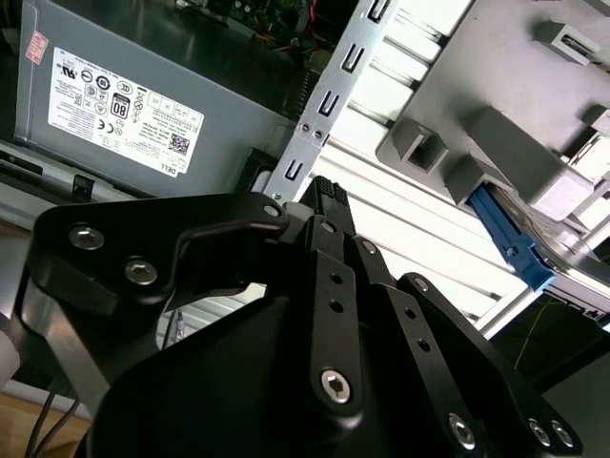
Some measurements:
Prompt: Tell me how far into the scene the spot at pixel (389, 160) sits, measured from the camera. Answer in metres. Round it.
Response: 0.37

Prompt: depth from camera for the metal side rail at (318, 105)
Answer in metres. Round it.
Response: 0.18

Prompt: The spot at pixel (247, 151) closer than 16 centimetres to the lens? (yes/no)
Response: No.

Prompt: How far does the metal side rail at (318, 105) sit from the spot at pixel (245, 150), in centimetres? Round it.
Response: 5

